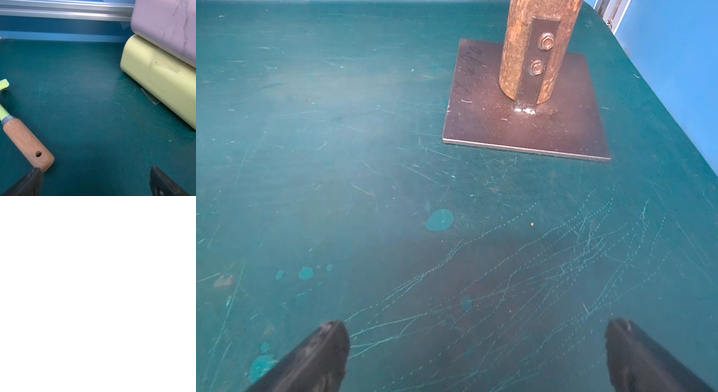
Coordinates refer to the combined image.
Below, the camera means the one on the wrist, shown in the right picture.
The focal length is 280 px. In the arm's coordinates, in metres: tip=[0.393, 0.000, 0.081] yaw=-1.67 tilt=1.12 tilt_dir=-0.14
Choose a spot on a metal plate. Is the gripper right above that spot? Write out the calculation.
Metal plate: at (485, 125)
Where the gripper would land: (459, 369)
Gap right in the picture ~ 0.018 m
Gap up in the picture ~ 0.175 m
Picture right, in the arm's axes = (cos(yaw), sin(yaw)) = (cos(-1.67), sin(-1.67)) = (-0.099, -0.995)
Picture up, in the arm's axes = (-sin(yaw), cos(yaw)) = (0.995, -0.099)
Move = gap right * picture right + gap up * picture up = 0.018 * (-0.099, -0.995) + 0.175 * (0.995, -0.099) = (0.172, -0.035) m
Target = tip + move = (0.393, 0.000) + (0.172, -0.035) = (0.565, -0.035) m
Distance to move = sqrt(0.172**2 + (-0.035)**2) = 0.176 m
Lined up (within 0.02 m)? 0.176 >= 0.02, so no
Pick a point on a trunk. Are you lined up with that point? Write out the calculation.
Trunk: at (541, 22)
Where the gripper would land: (459, 369)
Gap right in the picture ~ 0.047 m
Gap up in the picture ~ 0.187 m
Picture right, in the arm's axes = (cos(yaw), sin(yaw)) = (cos(-1.67), sin(-1.67)) = (-0.099, -0.995)
Picture up, in the arm's axes = (-sin(yaw), cos(yaw)) = (0.995, -0.099)
Move = gap right * picture right + gap up * picture up = 0.047 * (-0.099, -0.995) + 0.187 * (0.995, -0.099) = (0.181, -0.065) m
Target = tip + move = (0.393, 0.000) + (0.181, -0.065) = (0.574, -0.065) m
Distance to move = sqrt(0.181**2 + (-0.065)**2) = 0.192 m
Lined up (within 0.02 m)? 0.192 >= 0.02, so no
